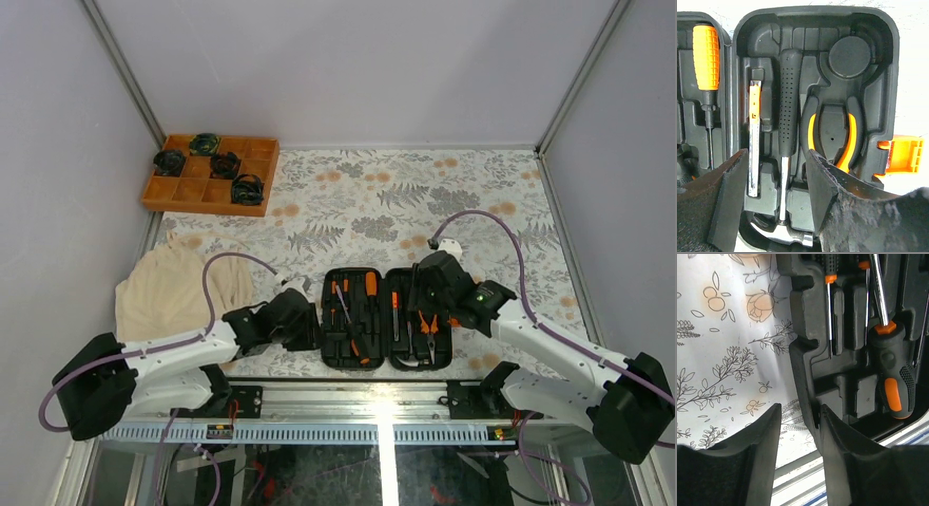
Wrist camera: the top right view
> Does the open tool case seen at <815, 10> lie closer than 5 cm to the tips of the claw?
Nope.
